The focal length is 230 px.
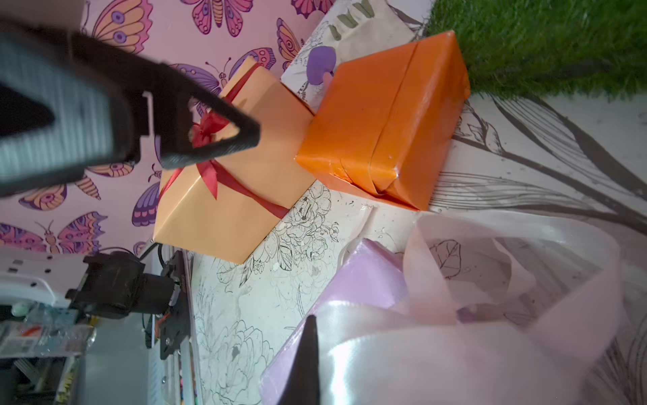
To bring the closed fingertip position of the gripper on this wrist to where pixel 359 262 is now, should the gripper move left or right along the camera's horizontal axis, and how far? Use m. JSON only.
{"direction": "right", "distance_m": 0.029}

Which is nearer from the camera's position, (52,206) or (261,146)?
(261,146)

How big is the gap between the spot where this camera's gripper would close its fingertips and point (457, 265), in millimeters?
153

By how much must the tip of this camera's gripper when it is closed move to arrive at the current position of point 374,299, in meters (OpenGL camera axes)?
(0.035, -0.009, -0.049)

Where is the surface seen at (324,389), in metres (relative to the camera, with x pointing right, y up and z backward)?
(0.002, -0.048, -0.061)

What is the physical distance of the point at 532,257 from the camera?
0.544 ft

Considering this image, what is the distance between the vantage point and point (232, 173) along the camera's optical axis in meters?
0.27

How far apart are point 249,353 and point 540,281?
303 mm

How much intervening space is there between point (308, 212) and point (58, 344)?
2.568 ft

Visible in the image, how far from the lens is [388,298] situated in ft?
0.46

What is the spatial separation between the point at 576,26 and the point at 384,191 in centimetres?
19.1

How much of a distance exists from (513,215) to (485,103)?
11.7cm

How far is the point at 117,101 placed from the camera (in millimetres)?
60

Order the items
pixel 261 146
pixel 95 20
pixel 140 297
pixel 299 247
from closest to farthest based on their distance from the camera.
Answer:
1. pixel 261 146
2. pixel 299 247
3. pixel 140 297
4. pixel 95 20

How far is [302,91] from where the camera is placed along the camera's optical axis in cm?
48.8

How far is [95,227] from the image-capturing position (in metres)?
0.61

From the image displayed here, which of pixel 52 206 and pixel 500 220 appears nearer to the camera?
pixel 500 220

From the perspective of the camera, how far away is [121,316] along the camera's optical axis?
376 mm

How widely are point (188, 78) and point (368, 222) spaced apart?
20.7 cm

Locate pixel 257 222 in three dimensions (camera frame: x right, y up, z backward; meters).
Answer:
(-0.088, -0.032, -0.332)

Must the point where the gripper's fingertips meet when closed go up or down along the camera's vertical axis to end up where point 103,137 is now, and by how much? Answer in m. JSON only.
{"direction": "up", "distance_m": 0.066}

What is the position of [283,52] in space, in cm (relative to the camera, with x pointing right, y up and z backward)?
(-9.7, 38.7, -64.7)

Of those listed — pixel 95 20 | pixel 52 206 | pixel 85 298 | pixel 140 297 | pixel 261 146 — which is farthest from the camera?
pixel 52 206

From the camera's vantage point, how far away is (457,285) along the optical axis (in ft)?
0.61

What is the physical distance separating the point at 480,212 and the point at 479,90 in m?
0.12

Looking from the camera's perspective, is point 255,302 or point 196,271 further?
point 196,271

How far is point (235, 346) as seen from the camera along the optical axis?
308mm
